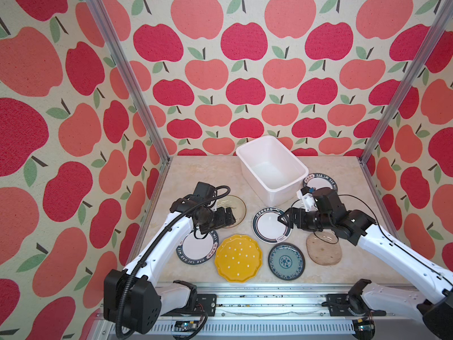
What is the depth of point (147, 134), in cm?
108.3
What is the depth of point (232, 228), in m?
0.940
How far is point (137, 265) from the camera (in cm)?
42.8
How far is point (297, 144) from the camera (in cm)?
120.9
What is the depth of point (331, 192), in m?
0.581
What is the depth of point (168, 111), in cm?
103.8
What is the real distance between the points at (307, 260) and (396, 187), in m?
0.564
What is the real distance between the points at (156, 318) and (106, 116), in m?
0.702
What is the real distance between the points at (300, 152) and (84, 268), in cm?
110.8
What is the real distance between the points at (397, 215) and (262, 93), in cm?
85.0
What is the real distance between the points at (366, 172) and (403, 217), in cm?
36.0
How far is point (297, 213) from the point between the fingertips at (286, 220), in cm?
9.6
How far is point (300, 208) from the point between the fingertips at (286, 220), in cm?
11.4
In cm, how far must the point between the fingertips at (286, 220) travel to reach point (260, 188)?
19.6
